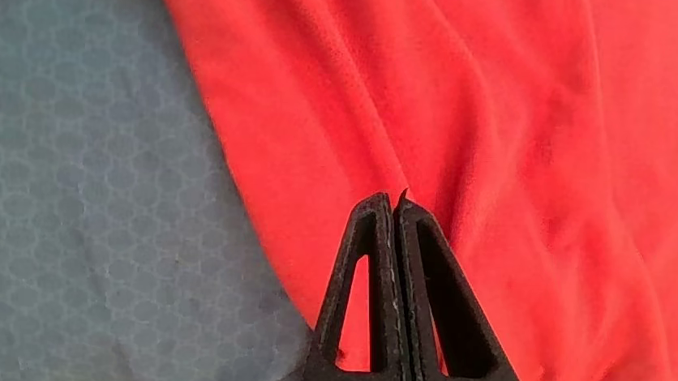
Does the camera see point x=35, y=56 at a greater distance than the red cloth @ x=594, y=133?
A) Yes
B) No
B
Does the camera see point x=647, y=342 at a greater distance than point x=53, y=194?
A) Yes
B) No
A
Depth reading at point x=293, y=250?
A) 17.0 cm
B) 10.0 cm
A
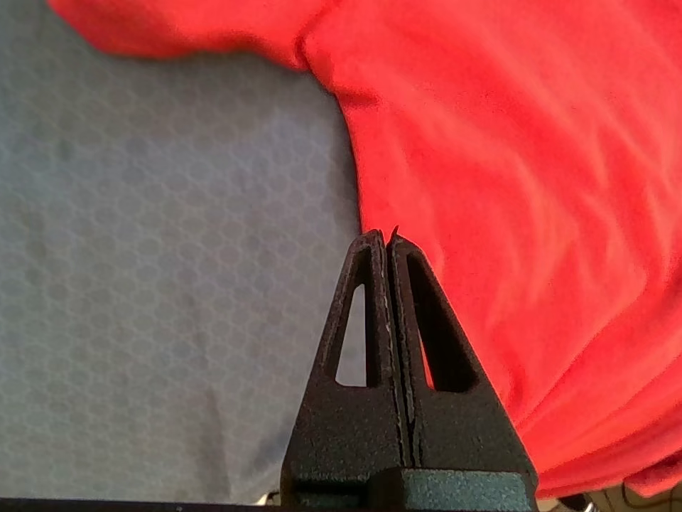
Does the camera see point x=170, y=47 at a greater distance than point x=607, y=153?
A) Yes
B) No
B
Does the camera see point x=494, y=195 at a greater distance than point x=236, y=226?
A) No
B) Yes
B
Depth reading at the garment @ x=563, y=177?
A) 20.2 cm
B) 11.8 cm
A
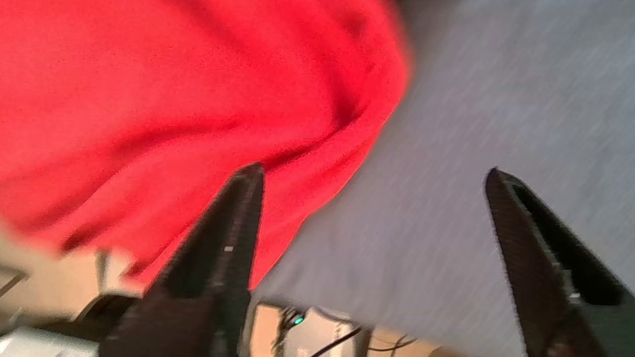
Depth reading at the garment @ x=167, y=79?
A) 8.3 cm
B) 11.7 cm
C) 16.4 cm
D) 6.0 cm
C
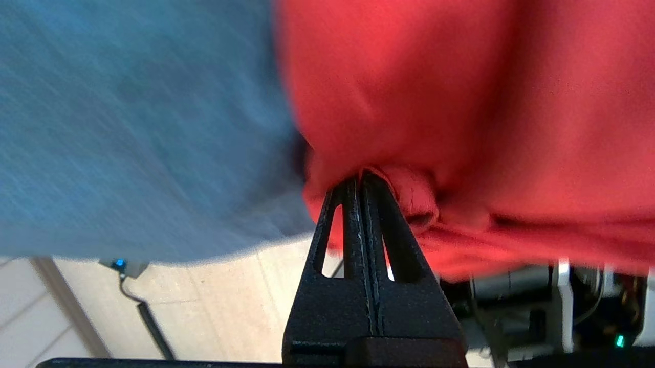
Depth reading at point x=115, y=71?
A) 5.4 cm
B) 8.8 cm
B
